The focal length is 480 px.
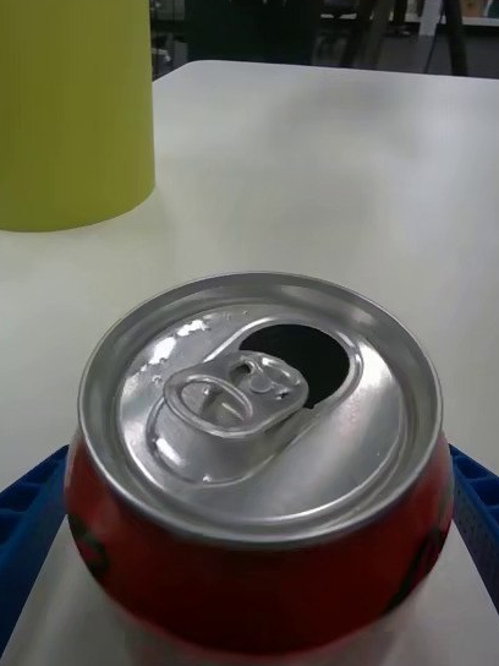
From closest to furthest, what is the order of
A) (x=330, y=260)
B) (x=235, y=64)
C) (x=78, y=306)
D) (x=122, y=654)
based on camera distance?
(x=122, y=654)
(x=78, y=306)
(x=330, y=260)
(x=235, y=64)

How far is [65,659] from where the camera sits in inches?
6.10

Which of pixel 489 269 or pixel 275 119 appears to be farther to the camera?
pixel 275 119

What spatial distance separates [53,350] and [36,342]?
0.55 inches

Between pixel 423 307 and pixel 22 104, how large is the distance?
290mm

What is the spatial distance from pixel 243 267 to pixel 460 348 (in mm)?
148

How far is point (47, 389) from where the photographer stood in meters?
0.246

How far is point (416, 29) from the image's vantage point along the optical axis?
400.1 centimetres

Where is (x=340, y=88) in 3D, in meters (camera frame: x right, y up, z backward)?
(0.133, 0.357, -0.688)

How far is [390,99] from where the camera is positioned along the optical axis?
25.28 inches

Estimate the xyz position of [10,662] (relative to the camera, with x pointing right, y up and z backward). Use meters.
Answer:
(-0.075, -0.104, -0.155)

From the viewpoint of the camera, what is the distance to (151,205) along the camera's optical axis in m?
0.407

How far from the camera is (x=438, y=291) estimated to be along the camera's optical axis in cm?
30.7

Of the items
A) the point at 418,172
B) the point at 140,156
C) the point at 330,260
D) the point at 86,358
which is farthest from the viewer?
the point at 418,172

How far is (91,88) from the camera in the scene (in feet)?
1.069

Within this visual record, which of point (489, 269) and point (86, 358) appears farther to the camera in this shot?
point (489, 269)

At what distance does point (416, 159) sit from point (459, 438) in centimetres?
35.2

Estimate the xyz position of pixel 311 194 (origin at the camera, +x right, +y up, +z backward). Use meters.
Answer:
(0.055, 0.123, -0.422)

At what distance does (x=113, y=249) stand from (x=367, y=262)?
0.184 m

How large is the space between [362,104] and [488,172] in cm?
24.2

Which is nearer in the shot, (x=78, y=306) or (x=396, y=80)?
(x=78, y=306)

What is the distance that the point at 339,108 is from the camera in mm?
615

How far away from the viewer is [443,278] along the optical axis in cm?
31.8
